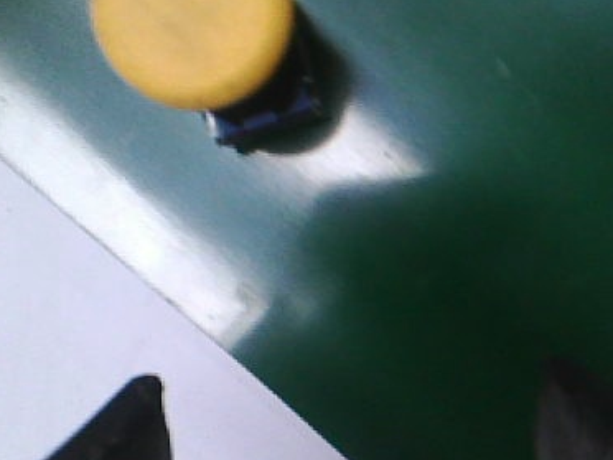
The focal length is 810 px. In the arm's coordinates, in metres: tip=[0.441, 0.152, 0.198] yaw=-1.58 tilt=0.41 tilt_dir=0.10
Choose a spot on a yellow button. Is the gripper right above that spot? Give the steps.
Yellow button: pixel (193, 0)
Spot straight below the gripper: (380, 345)
Gap right in the picture ≈ -0.029 m
Gap up in the picture ≈ 0.072 m
Picture right, in the arm's axes = (cos(yaw), sin(yaw)) = (cos(-1.58), sin(-1.58)) = (-0.009, -1.000)
Picture up, in the arm's axes = (-sin(yaw), cos(yaw)) = (1.000, -0.009)
Move = gap right × picture right + gap up × picture up = -0.029 × (-0.009, -1.000) + 0.072 × (1.000, -0.009) = (0.072, 0.028) m
Goal = tip + move = (0.441, 0.152) + (0.072, 0.028) = (0.513, 0.180) m
Distance to move = √(0.072² + 0.028²) = 0.077 m
Lined up (within 0.02 m)? 0.077 ≥ 0.02, so no
